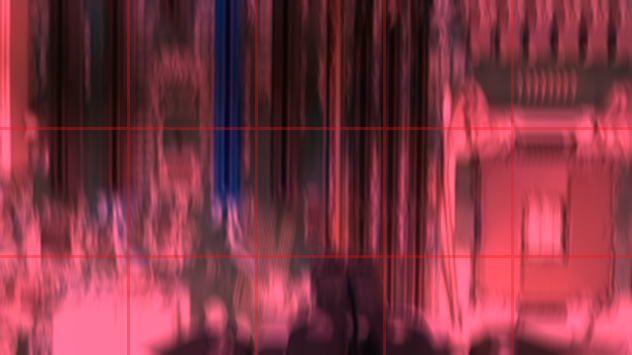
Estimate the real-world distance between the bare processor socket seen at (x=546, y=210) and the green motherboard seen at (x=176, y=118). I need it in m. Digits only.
0.140

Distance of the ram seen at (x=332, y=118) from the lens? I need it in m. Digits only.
0.223

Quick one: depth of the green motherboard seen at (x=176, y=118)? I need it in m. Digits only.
0.228

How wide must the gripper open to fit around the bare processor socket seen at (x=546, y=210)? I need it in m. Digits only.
0.048

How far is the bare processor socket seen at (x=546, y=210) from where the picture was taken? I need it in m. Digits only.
0.221

